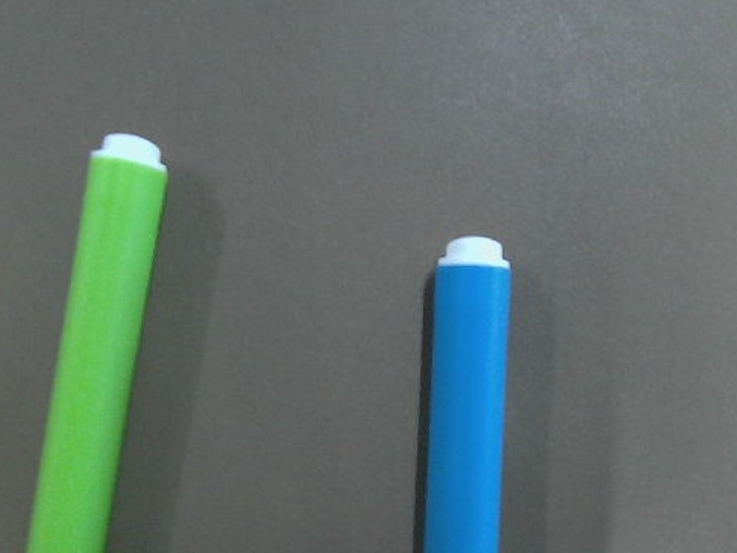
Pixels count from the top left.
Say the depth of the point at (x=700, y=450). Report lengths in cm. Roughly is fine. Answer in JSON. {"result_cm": 15}
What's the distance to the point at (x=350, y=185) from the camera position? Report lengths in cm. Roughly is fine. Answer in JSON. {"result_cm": 16}
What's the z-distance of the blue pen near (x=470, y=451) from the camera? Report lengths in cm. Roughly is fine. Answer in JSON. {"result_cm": 14}
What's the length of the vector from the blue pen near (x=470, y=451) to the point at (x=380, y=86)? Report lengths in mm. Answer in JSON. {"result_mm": 83}
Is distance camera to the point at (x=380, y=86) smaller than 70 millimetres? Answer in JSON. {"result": false}
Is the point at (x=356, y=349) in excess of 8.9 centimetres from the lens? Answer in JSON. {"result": true}
